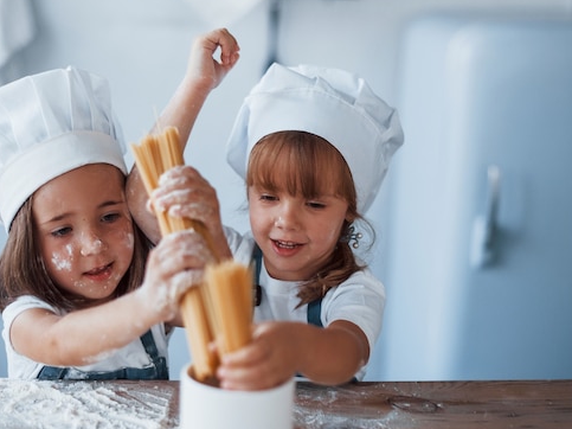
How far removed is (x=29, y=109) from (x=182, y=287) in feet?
1.60

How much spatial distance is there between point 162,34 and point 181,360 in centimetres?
84

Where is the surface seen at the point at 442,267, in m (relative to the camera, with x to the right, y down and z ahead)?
(0.35, 0.12, 1.87)

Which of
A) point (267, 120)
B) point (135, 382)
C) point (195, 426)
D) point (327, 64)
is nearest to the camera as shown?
point (195, 426)

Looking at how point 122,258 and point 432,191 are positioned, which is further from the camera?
point 432,191

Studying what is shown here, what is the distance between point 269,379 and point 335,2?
1542mm

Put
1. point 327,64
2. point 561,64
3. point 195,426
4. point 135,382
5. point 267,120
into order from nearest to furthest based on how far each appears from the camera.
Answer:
point 195,426 < point 135,382 < point 267,120 < point 561,64 < point 327,64

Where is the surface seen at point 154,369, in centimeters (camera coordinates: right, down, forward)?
(-18, 21, 113)

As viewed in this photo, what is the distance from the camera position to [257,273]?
4.09 ft

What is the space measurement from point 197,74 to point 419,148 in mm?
969

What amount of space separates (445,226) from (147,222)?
0.92m

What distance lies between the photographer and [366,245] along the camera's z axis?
1.46 metres

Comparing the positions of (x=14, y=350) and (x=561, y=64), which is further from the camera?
(x=561, y=64)

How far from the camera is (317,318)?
3.82ft

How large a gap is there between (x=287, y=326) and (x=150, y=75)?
1.44 m

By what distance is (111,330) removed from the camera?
2.67 ft

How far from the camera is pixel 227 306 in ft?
2.05

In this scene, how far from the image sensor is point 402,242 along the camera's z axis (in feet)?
6.90

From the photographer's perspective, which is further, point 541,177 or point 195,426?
point 541,177

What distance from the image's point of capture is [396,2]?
6.75 ft

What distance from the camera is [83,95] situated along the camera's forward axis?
1.10m

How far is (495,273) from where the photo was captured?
1838 millimetres

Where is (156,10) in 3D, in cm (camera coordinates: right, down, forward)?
(-31, -49, 201)
